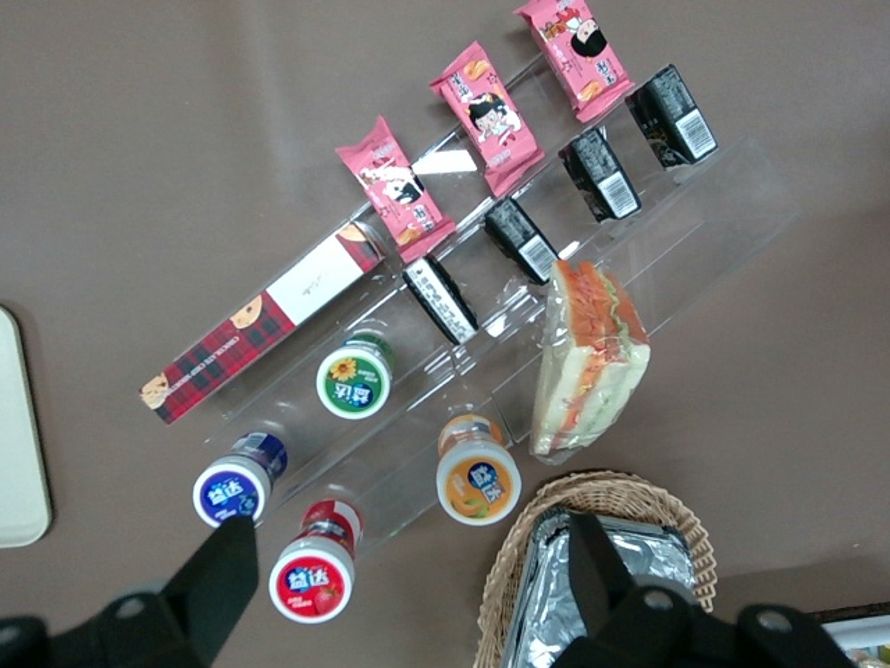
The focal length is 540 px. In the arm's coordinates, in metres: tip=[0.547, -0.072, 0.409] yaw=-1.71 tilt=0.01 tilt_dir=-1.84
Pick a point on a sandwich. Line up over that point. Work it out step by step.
Sandwich: pixel (590, 359)
Going straight down, the gripper lands at: (439, 336)
Offset right in the picture: about 0.095 m
Offset up in the picture: about 0.015 m (measured parallel to the ground, though from here the point appears below the landing spot)
Picture right, in the arm's axes = (cos(yaw), sin(yaw)) = (cos(-1.71), sin(-1.71)) = (-0.139, -0.990)
Picture up, in the arm's axes = (-sin(yaw), cos(yaw)) = (0.990, -0.139)
Move = offset right * picture right + offset up * picture up = 0.095 * (-0.139, -0.990) + 0.015 * (0.990, -0.139) = (0.002, -0.096) m
Target = tip + move = (0.547, -0.072) + (0.002, -0.096) = (0.549, -0.168) m
Distance to move = sqrt(0.002^2 + (-0.096)^2) = 0.096 m
Lined up to begin with (within 0.02 m)? 0.096 >= 0.02, so no
